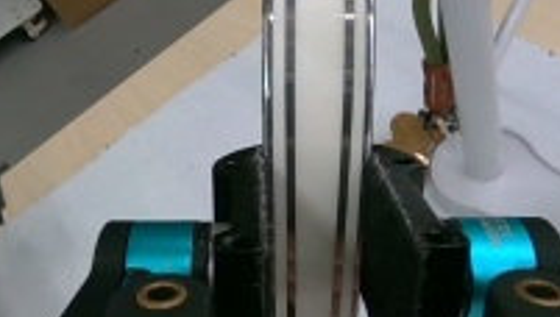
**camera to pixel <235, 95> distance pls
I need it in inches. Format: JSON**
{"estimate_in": 18.4}

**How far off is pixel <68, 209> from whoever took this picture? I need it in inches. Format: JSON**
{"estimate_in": 17.8}

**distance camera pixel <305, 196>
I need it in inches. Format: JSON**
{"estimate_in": 3.5}

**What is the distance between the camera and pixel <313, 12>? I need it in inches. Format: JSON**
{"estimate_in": 3.3}

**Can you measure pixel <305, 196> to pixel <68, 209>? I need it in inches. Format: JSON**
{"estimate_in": 15.8}

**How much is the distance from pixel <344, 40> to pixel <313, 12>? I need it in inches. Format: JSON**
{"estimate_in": 0.2}

